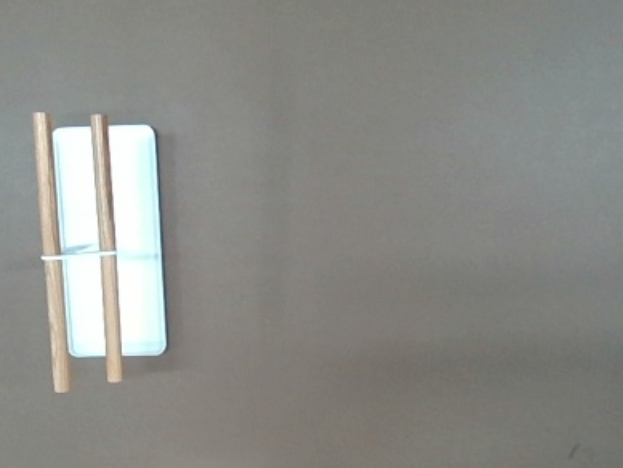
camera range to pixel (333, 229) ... 662 mm
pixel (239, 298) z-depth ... 659 mm
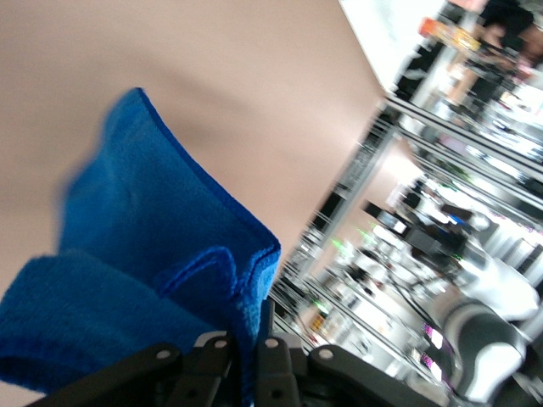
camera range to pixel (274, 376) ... 95 mm
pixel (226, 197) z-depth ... 255 mm
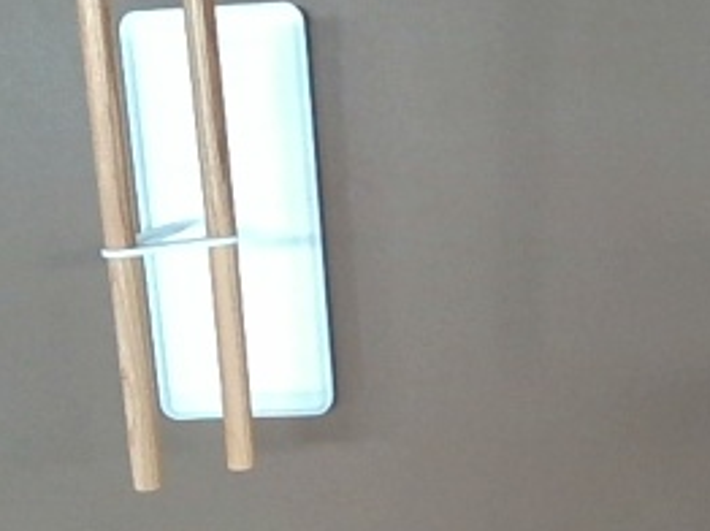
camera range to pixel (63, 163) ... 653 mm
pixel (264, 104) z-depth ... 623 mm
